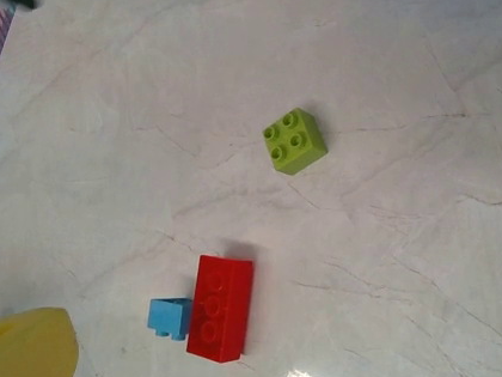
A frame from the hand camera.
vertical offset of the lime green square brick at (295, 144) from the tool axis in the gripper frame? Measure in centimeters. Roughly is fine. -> 6 centimeters down.
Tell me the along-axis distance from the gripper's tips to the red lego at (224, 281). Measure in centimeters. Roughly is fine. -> 17 centimeters.
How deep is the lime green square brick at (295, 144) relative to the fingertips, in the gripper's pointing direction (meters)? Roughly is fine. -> 0.20 meters.
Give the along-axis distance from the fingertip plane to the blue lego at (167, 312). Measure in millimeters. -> 165 millimeters.
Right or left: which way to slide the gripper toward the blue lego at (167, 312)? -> Left.
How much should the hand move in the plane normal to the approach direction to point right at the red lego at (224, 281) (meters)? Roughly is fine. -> 0.05 meters left and 0.14 meters down.
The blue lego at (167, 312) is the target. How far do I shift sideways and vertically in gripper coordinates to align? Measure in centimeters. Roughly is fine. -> 9 centimeters left and 16 centimeters down.
